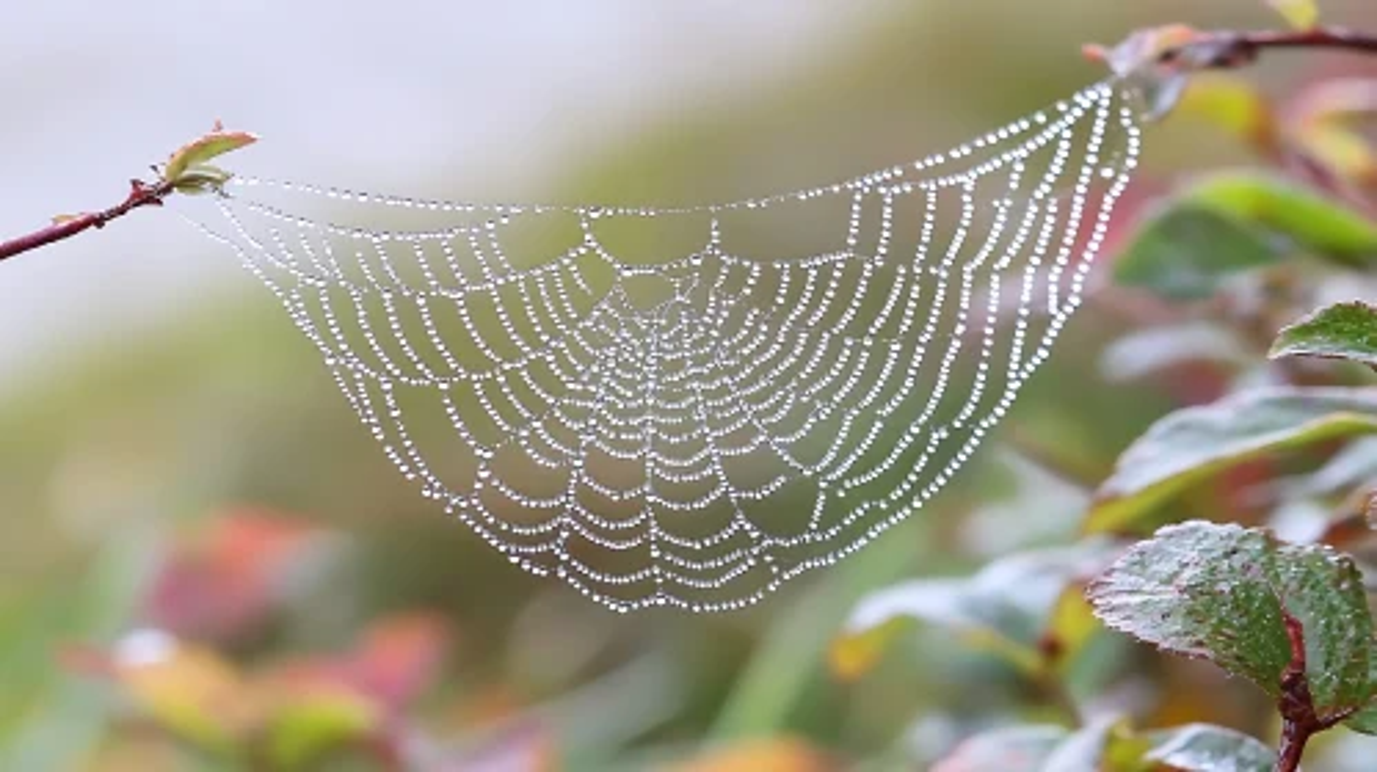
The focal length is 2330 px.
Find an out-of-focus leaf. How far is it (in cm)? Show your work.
Pixel: (972, 607)
Endpoints: (834, 643), (1102, 563)
Size in pixels = sqrt((1102 - 834)^2 + (643 - 563)^2) = 280 px
Real size ≈ 3.2 cm
Depth = focal length * real size / size in pixels = 2330 * 3.2 / 280 = 26.6 cm
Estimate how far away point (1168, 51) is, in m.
0.268
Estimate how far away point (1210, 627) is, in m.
0.212
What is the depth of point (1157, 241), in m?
0.281
